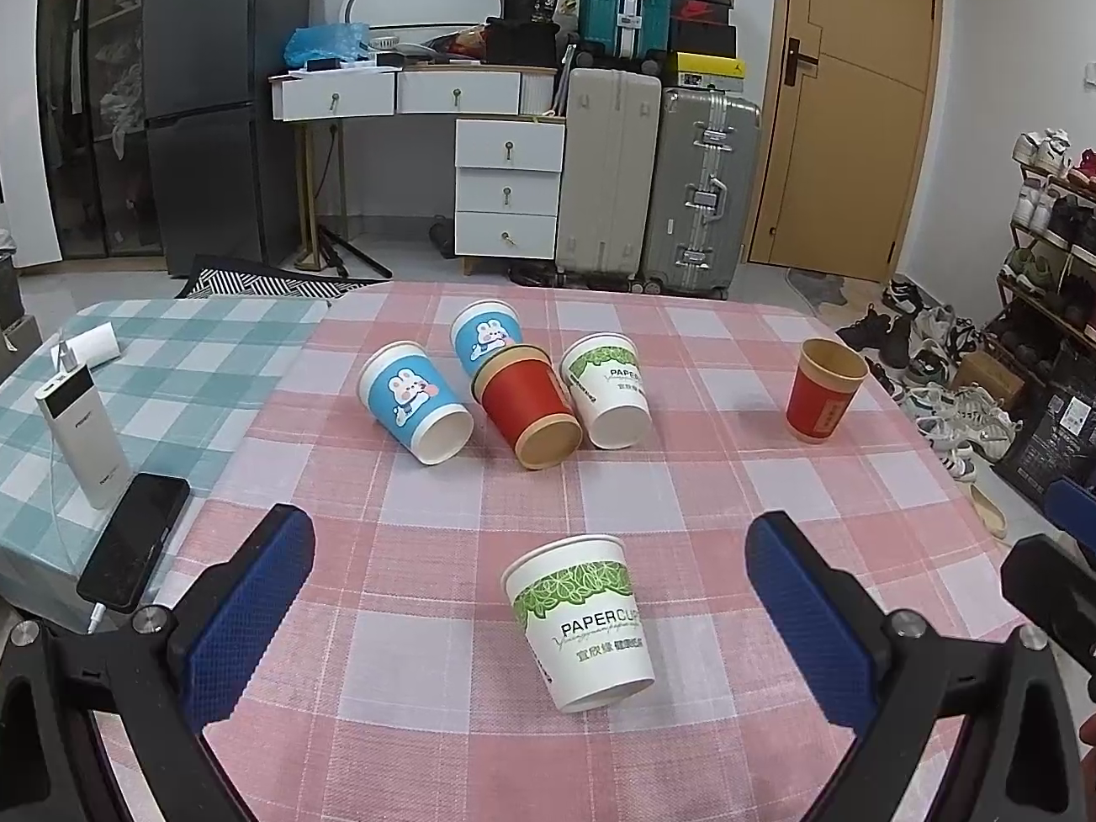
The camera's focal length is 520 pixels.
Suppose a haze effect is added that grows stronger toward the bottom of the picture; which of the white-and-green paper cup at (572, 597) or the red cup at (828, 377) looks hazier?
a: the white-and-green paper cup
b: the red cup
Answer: a
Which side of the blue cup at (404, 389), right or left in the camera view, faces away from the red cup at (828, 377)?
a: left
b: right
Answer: a
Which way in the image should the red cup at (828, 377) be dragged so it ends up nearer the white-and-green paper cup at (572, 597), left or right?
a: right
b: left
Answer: b
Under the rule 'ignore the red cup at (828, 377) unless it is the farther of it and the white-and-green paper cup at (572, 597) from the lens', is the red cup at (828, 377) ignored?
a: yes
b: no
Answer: b
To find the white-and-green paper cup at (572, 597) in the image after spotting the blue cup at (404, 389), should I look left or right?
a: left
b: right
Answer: b
